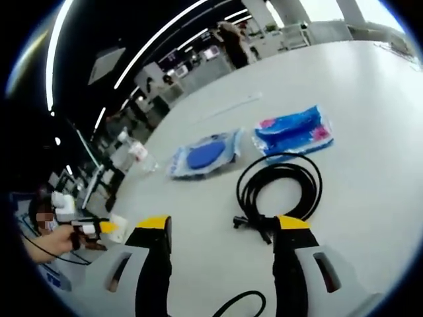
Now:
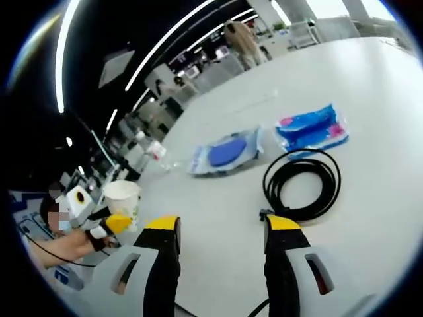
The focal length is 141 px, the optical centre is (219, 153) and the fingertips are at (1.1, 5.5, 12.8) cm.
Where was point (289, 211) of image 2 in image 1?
[264, 219]
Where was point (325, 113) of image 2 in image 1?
[309, 115]
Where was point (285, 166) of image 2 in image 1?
[262, 170]
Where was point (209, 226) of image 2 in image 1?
[185, 231]
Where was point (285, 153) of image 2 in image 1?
[263, 157]
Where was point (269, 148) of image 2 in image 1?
[246, 151]
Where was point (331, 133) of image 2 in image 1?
[314, 136]
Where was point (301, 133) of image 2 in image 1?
[282, 135]
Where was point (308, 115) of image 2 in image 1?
[291, 117]
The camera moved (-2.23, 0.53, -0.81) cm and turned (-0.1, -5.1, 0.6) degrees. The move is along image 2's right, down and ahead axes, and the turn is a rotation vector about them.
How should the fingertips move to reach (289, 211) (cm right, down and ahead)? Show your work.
In image 1: (264, 219)
Lens distortion: too large to triangulate
Depth ≈ 15.4 cm
Right of the camera ≈ 9.0 cm
Down from the camera ≈ 7.5 cm
From the fingertips = (right, down, depth) − fingertips = (9.0, 7.5, 15.4) − (1.1, 5.5, 12.8) = (7.9, 2.0, 2.6) cm
If I closed now, would that point be between the fingertips? no
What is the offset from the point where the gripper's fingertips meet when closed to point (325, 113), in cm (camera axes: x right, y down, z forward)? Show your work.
In image 1: (309, 115)
Lens distortion: too large to triangulate
Depth ≈ 19.4 cm
Right of the camera ≈ 19.4 cm
Down from the camera ≈ -7.3 cm
From the fingertips = (right, down, depth) − fingertips = (19.4, -7.3, 19.4) − (1.1, 5.5, 12.8) = (18.3, -12.8, 6.6) cm
If I closed now, would that point be between the fingertips? no
